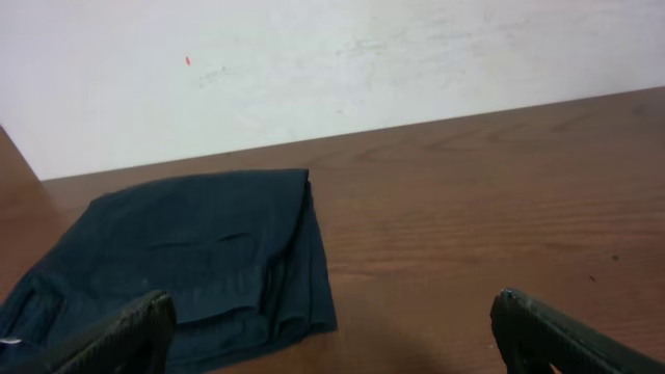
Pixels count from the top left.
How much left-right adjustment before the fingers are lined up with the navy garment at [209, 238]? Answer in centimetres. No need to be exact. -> Roughly 12cm left for the navy garment at [209, 238].
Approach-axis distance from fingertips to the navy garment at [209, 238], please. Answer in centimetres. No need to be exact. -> 19cm.
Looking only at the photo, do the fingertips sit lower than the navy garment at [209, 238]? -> Yes.
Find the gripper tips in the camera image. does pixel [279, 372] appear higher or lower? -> Pixel [279, 372] is lower in the camera image.
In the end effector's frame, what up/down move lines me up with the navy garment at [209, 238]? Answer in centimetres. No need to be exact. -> Go 11cm down.
